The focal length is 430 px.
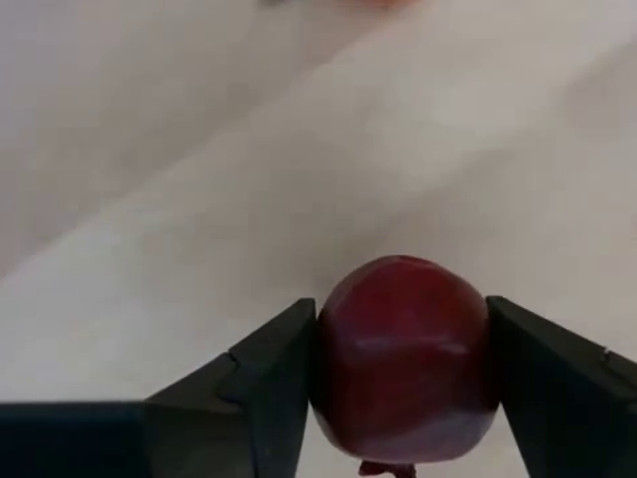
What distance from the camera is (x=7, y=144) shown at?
12.2cm

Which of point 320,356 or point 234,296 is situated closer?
point 320,356

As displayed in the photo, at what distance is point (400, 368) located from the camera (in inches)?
3.31

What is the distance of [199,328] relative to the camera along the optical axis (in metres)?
0.133

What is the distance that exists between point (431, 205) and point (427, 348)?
0.059 m

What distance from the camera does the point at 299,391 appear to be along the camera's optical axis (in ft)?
0.281

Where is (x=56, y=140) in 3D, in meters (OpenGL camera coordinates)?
(-0.071, 0.027, -0.122)

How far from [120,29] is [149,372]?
98 mm

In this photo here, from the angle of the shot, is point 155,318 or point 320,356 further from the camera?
point 155,318

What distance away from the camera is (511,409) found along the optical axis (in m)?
0.086

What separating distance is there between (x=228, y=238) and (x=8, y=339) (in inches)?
2.73

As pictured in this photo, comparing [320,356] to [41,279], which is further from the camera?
[41,279]

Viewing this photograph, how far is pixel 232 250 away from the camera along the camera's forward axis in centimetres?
13.0

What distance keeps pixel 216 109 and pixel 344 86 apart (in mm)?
37

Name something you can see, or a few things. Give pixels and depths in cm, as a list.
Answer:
- dark red ball [404, 357]: 8.4 cm

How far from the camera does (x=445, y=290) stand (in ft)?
0.298

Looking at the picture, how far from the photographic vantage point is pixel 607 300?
14.0cm

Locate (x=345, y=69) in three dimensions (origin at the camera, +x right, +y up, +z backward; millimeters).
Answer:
(8, 49, -123)
